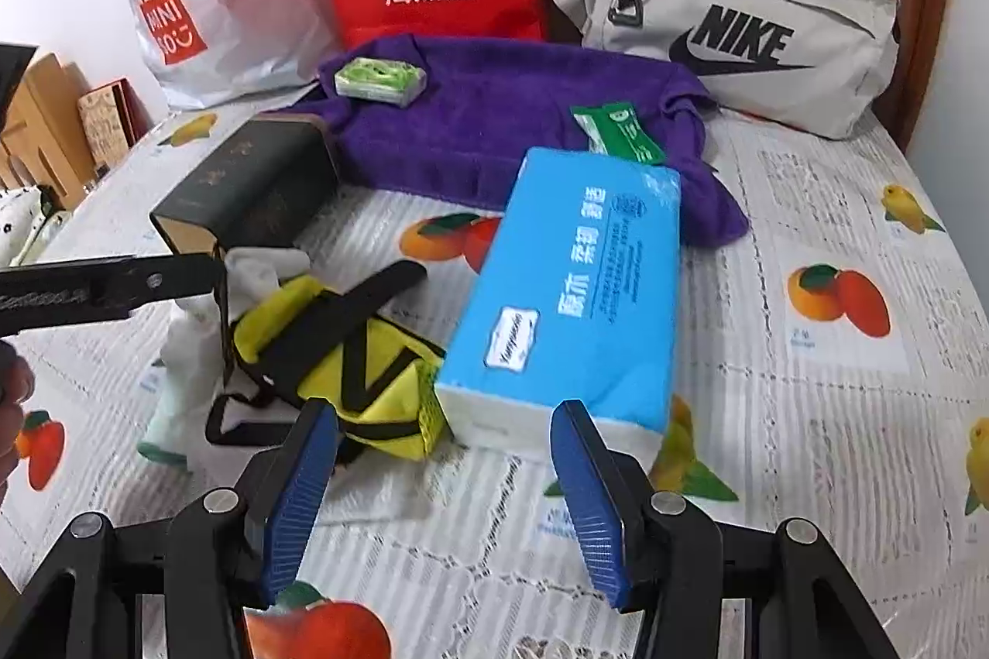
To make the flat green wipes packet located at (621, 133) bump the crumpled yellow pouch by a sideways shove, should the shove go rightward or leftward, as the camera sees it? leftward
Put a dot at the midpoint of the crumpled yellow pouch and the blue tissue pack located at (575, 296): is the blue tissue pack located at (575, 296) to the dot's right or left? right
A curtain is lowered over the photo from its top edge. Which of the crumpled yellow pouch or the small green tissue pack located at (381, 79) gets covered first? the small green tissue pack
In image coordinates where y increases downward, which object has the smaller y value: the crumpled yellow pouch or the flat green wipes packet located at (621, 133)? the flat green wipes packet
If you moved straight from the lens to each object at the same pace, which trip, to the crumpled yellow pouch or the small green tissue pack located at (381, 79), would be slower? the small green tissue pack
